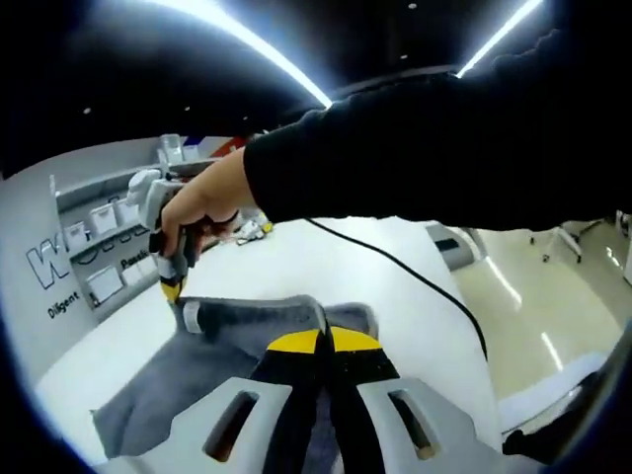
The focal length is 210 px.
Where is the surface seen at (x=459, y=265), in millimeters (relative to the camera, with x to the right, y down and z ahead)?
(505, 105, 631)

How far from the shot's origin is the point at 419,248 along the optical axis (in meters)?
0.36

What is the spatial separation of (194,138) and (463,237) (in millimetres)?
4349

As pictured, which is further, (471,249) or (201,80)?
(201,80)

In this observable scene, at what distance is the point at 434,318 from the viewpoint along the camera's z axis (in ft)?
0.63

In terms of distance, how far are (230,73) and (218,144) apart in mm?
2045

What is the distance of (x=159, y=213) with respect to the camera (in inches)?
6.67

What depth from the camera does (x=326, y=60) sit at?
104.43 inches

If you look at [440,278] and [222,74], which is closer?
[440,278]

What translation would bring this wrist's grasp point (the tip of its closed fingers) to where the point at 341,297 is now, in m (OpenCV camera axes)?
(0.034, 0.040, 0.174)

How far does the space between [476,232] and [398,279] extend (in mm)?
584

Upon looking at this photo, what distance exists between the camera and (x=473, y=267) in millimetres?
593

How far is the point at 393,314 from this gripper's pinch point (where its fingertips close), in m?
0.14

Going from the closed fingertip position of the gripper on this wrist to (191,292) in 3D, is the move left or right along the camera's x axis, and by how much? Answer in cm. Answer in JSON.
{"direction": "left", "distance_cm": 38.4}

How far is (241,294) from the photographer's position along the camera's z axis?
41.8 cm

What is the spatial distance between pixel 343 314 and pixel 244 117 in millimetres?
4552

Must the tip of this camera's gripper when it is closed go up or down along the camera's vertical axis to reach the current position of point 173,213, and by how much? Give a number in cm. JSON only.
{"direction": "up", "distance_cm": 7.2}

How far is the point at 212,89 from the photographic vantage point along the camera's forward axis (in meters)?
2.24

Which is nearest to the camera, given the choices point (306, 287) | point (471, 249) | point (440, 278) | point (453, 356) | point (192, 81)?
point (453, 356)

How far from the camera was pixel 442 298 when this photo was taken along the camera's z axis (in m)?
0.21

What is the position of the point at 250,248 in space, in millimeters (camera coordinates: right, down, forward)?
(-284, 50, 829)

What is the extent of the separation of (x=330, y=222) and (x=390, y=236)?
0.36 metres

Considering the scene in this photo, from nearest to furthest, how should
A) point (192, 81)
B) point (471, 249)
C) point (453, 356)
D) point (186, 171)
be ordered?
point (453, 356) → point (471, 249) → point (192, 81) → point (186, 171)

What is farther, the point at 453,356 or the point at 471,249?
the point at 471,249

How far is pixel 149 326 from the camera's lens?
1.202 ft

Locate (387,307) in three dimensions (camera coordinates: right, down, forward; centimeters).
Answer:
(8.5, 8.9, 24.2)
